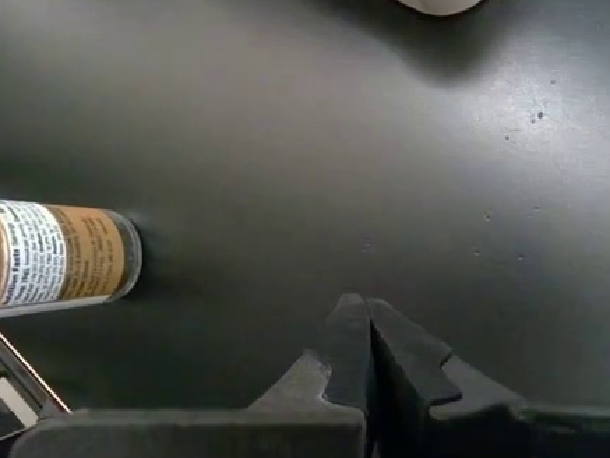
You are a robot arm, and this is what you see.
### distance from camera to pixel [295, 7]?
250 millimetres.

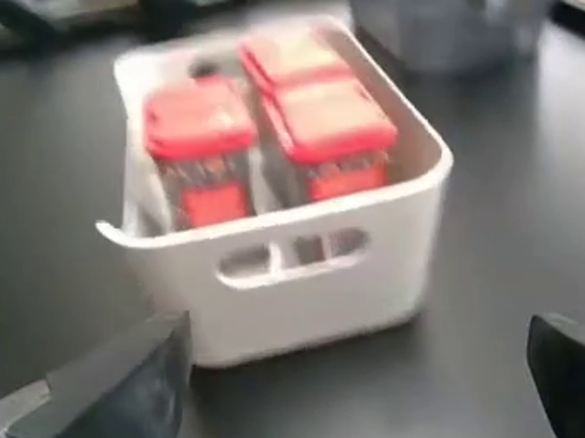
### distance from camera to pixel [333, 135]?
228 millimetres.

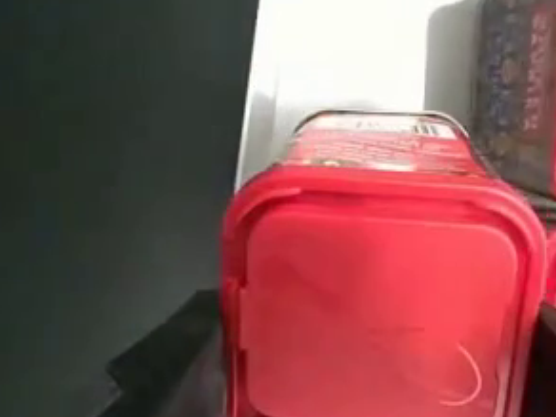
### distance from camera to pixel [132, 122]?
229 millimetres.

